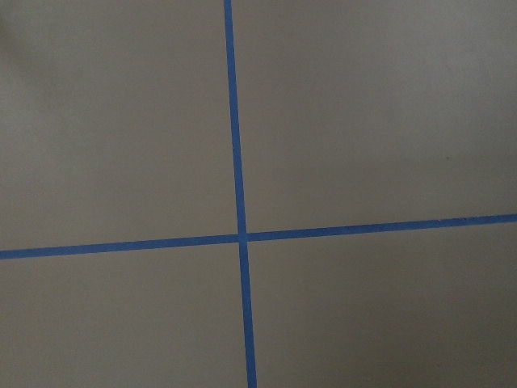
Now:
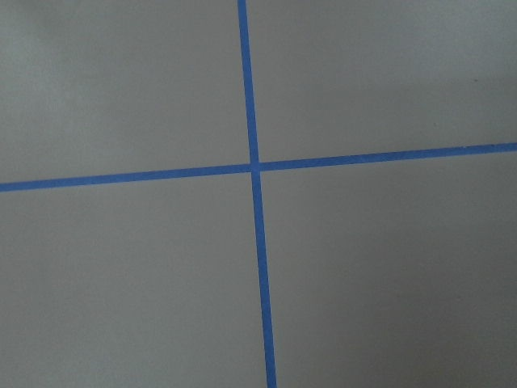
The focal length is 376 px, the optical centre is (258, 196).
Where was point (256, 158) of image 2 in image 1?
[243, 228]
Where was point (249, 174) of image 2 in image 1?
[236, 244]
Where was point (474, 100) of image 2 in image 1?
[446, 176]
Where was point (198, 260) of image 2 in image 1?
[185, 330]
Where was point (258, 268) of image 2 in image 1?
[245, 338]
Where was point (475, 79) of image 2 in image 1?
[447, 157]
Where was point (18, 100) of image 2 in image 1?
[16, 170]
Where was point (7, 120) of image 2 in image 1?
[4, 190]
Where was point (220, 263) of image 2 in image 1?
[208, 333]
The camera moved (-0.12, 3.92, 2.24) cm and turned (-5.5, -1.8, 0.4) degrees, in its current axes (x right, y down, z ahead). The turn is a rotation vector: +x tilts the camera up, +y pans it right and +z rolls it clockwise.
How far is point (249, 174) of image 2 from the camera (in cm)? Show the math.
Match in image 1: (236, 244)
Lens distortion: small
With the camera's turn undone = (236, 244) rotated by (5.5, 1.8, -0.4) degrees = (248, 208)
Disparity in y = 208 - 174 = 34 px
Pixels from centre = 208 - 196 = 12 px
Depth = (focal length × move down - pixels from centre × move ahead) / disparity = (376 × 3.92 - 12 × 2.24) / 34 = (1473.92 - 26.88) / 34 = 1447.04 / 34 = 42.6 cm
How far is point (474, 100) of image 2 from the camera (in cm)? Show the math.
Match in image 1: (446, 176)
Lens distortion: small
With the camera's turn undone = (446, 176) rotated by (5.5, 1.8, -0.4) degrees = (463, 137)
Disparity in y = 137 - 100 = 37 px
Pixels from centre = 137 - 196 = -59 px
Depth = (focal length × move down - pixels from centre × move ahead) / disparity = (376 × 3.92 - (-59) × 2.24) / 37 = (1473.92 - (-132.16)) / 37 = 1606.08 / 37 = 43.4 cm
